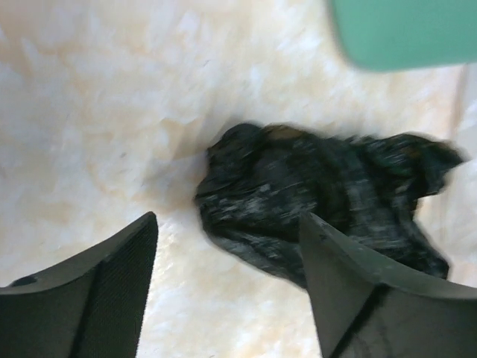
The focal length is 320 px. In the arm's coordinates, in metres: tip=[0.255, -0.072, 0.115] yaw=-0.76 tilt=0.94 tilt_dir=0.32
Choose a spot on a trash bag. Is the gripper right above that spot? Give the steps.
Trash bag: at (285, 171)
Spot straight below the gripper: (156, 198)
Error right in the picture ≈ 0.061 m
Error up in the picture ≈ 0.020 m
Picture right, in the arm's axes = (cos(yaw), sin(yaw)) = (cos(-0.76), sin(-0.76)) = (0.725, -0.689)
Picture up, in the arm's axes = (-sin(yaw), cos(yaw)) = (0.689, 0.725)
Move = error right × picture right + error up × picture up = 0.061 × (0.725, -0.689) + 0.020 × (0.689, 0.725) = (0.058, -0.028) m
Target = tip + move = (0.255, -0.072) + (0.058, -0.028) = (0.313, -0.100) m
Length of the move = √(0.058² + (-0.028)²) = 0.064 m
Lined up (within 0.02 m)? 0.064 ≥ 0.02, so no
